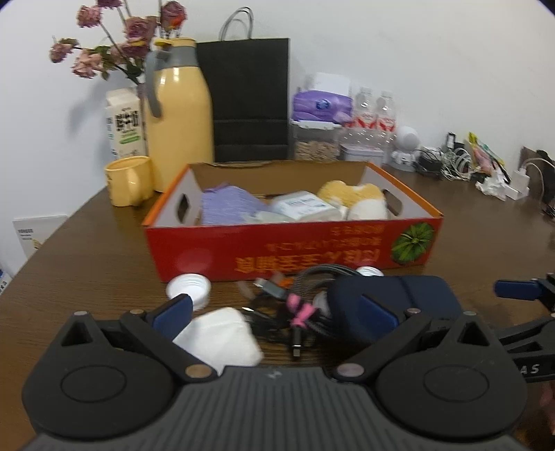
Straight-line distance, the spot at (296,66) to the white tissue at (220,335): 26.3 inches.
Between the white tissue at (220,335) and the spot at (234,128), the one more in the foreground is the white tissue at (220,335).
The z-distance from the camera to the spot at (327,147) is 22.9 inches.
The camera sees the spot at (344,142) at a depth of 25.6 inches.
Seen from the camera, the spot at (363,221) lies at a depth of 9.6 inches.
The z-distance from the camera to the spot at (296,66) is 23.3 inches.
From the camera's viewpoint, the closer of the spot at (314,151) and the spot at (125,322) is the spot at (125,322).
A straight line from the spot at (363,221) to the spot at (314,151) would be 15.2 inches long.
